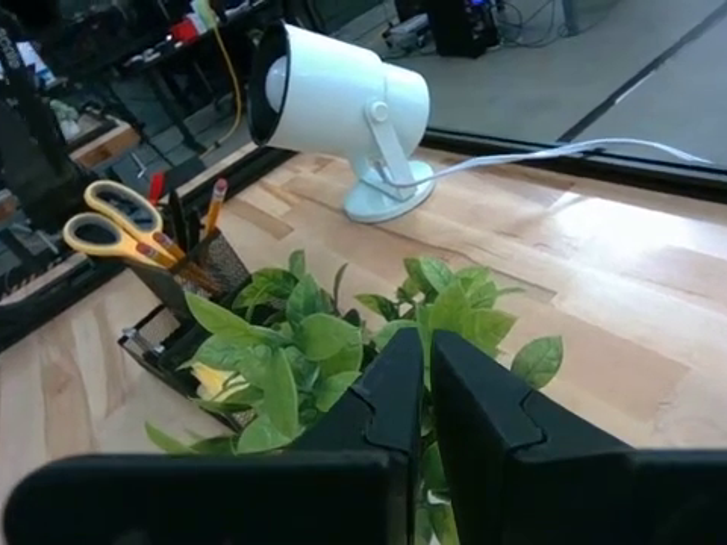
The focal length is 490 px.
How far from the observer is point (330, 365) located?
0.151 metres

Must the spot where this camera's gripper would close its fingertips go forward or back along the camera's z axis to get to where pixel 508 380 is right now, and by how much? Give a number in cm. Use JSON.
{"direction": "back", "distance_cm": 3.0}

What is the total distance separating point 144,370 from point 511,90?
2.684 metres

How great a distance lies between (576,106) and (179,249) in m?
2.281

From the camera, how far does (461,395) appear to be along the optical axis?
0.080 metres

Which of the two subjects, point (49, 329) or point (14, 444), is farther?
point (49, 329)

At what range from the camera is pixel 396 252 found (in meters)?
0.456

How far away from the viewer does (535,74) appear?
270.4cm

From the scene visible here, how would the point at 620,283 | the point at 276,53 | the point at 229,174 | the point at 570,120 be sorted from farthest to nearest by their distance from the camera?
the point at 570,120
the point at 229,174
the point at 276,53
the point at 620,283

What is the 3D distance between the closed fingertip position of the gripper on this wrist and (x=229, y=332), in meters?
0.068

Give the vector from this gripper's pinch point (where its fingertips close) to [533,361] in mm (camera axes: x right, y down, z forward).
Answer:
(45, 14, 65)

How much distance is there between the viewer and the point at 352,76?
1.387ft

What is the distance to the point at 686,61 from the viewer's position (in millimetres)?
2182

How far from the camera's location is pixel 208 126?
3748 millimetres

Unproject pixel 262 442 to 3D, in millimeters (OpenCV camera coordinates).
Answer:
(-28, 48, 140)

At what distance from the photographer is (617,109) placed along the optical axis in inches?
82.87

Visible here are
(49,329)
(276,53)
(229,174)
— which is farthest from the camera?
(229,174)

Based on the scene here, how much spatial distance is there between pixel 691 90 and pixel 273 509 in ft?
8.281

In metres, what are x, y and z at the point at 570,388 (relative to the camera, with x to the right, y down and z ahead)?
(0.120, 0.067, 0.280)

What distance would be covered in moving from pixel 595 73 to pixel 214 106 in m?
2.796

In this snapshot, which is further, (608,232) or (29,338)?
(29,338)

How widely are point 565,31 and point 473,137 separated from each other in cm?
303.1

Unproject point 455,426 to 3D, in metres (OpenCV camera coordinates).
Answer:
(0.016, 0.026, 0.084)

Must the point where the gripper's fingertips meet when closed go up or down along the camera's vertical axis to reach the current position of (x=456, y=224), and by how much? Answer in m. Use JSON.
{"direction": "up", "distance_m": 0.061}

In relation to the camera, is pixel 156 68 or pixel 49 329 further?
pixel 156 68

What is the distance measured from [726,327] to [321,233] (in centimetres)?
37.4

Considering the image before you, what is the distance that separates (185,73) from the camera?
3.690m
